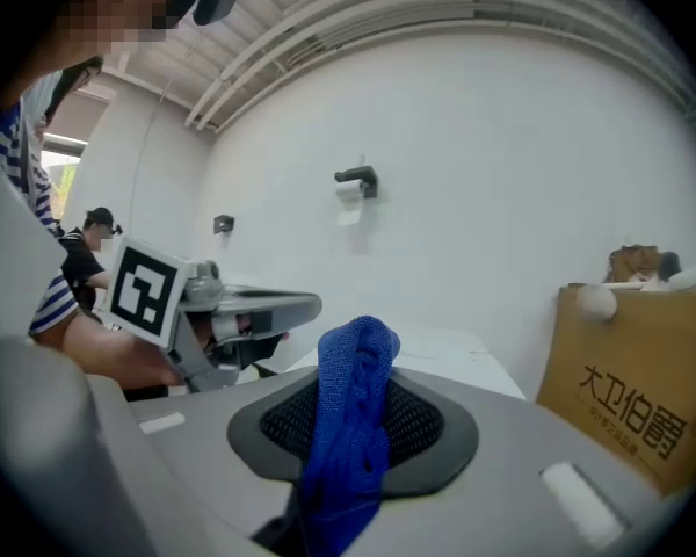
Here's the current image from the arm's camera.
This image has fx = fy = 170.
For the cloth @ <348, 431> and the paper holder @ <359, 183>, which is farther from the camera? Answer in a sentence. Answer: Of the cloth @ <348, 431> and the paper holder @ <359, 183>, the camera is farther from the paper holder.
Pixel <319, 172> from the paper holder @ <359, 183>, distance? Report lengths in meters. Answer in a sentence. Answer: Taking depth into account, pixel <319, 172> and the paper holder @ <359, 183> are 0.355 meters apart.
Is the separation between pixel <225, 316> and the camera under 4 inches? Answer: no
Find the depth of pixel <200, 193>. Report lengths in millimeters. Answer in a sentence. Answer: Pixel <200, 193> has a depth from the camera of 1627 millimeters.
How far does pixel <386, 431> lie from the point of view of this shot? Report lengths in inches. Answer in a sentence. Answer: Relative to the camera, pixel <386, 431> sits at a depth of 3.1 inches.
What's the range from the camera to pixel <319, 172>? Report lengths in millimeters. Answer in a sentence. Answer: From the lens, pixel <319, 172> is about 855 millimeters away.
